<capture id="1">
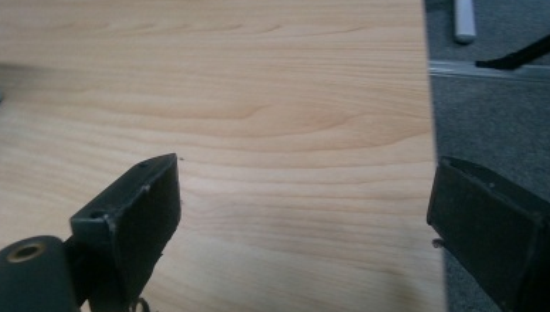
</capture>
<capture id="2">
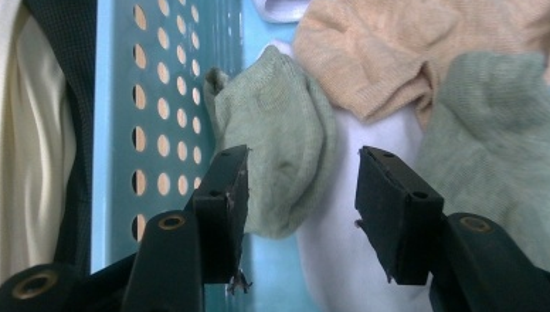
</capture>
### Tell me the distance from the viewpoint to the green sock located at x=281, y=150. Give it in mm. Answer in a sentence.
The camera sees the green sock located at x=281, y=150 at a depth of 110 millimeters.

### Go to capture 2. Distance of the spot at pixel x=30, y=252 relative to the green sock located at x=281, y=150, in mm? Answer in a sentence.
The straight-line distance between the green sock located at x=281, y=150 and the spot at pixel x=30, y=252 is 176 millimeters.

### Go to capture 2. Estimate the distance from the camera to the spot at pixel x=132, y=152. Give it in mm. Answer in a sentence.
The estimated depth of the spot at pixel x=132, y=152 from the camera is 102 millimeters.

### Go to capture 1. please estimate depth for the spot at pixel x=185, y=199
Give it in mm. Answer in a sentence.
The range from the camera to the spot at pixel x=185, y=199 is 147 millimeters.

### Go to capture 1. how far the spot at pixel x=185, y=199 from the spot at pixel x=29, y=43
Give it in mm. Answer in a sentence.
The actual distance between the spot at pixel x=185, y=199 and the spot at pixel x=29, y=43 is close to 263 millimeters.

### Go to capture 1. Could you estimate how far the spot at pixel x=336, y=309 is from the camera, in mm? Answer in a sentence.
The range from the camera to the spot at pixel x=336, y=309 is 109 millimeters.

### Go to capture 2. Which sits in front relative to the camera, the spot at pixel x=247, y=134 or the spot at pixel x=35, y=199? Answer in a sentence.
From the camera's viewpoint, the closer of the spot at pixel x=247, y=134 and the spot at pixel x=35, y=199 is the spot at pixel x=247, y=134.

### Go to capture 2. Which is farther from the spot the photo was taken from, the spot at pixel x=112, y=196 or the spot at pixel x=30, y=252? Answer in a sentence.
Out of the spot at pixel x=112, y=196 and the spot at pixel x=30, y=252, the one further from the camera is the spot at pixel x=30, y=252.

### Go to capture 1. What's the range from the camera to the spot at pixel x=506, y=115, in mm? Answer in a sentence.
The distance between the lens and the spot at pixel x=506, y=115 is 971 millimeters.

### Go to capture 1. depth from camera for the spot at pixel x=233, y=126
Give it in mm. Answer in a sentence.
Measured from the camera, the spot at pixel x=233, y=126 is 177 millimeters away.

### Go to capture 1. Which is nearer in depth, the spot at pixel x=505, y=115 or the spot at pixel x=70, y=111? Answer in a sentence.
From the camera's viewpoint, the closer of the spot at pixel x=505, y=115 and the spot at pixel x=70, y=111 is the spot at pixel x=70, y=111.

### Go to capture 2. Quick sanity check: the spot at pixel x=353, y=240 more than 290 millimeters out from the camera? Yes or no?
No.

